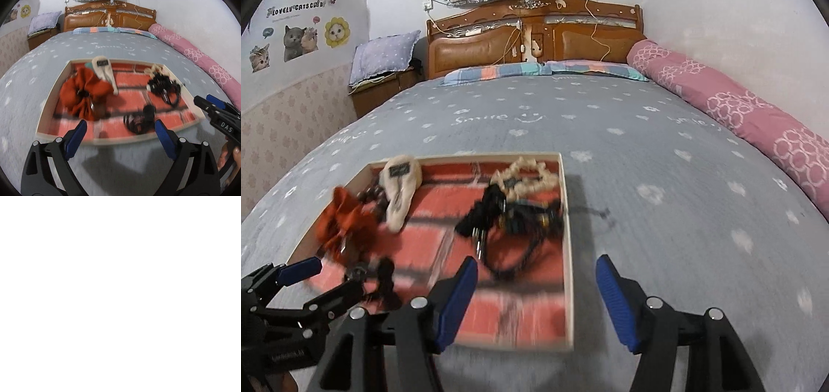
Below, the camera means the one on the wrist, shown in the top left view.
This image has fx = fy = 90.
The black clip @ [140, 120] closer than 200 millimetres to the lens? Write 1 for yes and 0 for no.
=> 1
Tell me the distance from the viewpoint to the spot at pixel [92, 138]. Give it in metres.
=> 0.132 metres
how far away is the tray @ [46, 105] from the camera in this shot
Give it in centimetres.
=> 12.6 centimetres
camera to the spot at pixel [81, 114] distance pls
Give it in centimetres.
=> 14.2 centimetres
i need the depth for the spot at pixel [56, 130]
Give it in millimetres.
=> 127 millimetres
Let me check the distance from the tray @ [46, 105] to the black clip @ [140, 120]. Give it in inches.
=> 6.3 inches
